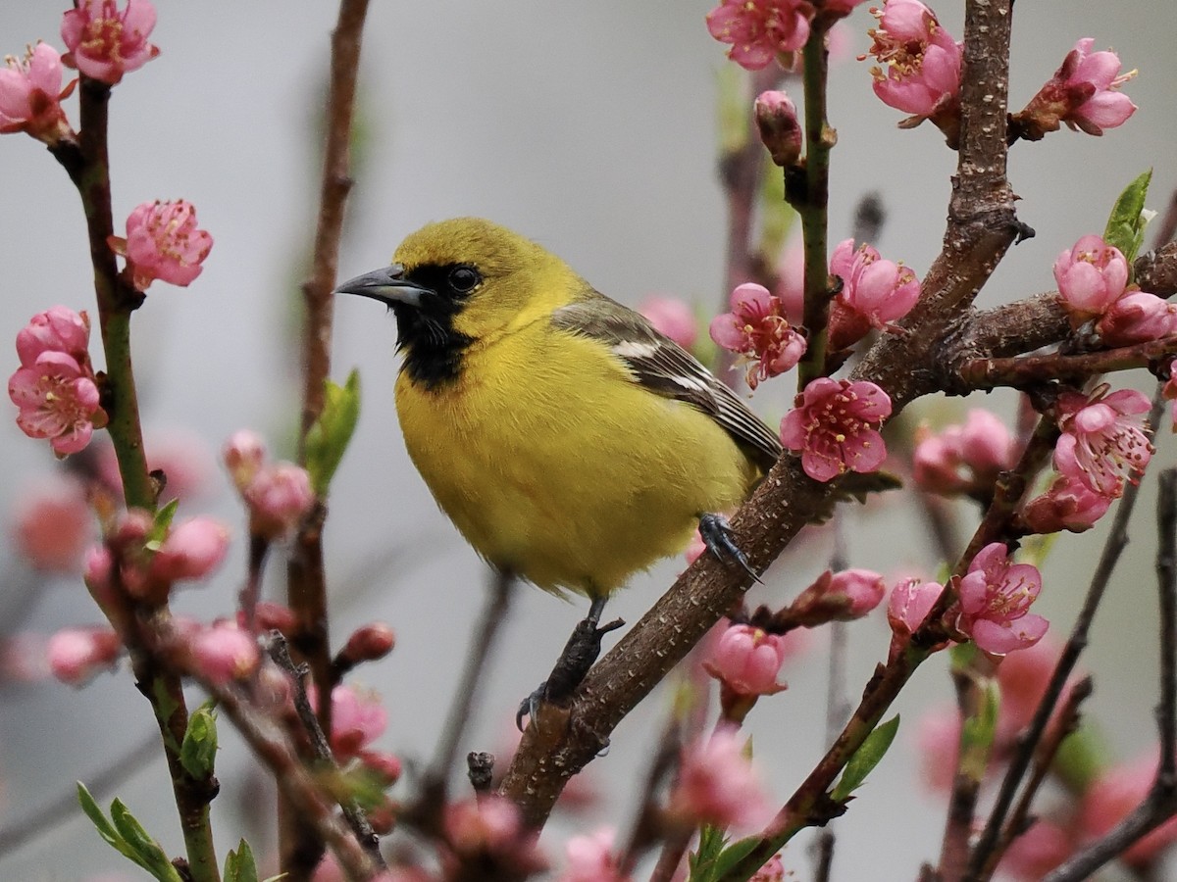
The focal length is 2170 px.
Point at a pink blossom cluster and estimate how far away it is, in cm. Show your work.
Location: (57, 381)
Opposite edges: (49, 310), (63, 455)
Size in pixels = sqrt((63 - 49)**2 + (455 - 310)**2) = 146 px
Physical size ~ 2.4 cm
Depth = focal length * physical size / size in pixels = 2170 * 2.4 / 146 = 35.7 cm
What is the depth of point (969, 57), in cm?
37.1
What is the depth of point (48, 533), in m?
0.48
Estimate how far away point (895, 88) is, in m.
0.38
